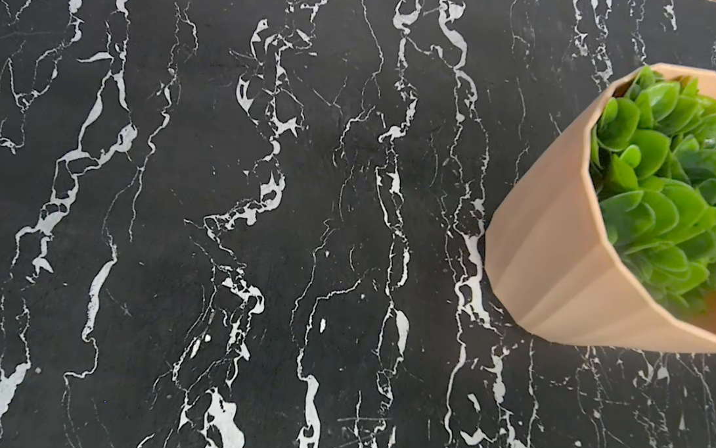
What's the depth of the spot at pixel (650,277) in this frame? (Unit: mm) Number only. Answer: 222
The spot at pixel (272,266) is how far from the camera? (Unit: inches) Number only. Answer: 11.2
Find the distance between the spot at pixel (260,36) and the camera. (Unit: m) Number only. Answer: 0.337
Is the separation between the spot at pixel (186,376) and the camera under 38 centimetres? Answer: Yes.
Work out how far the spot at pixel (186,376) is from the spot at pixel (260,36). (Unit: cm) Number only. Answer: 23.5
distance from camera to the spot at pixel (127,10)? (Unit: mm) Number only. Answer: 318
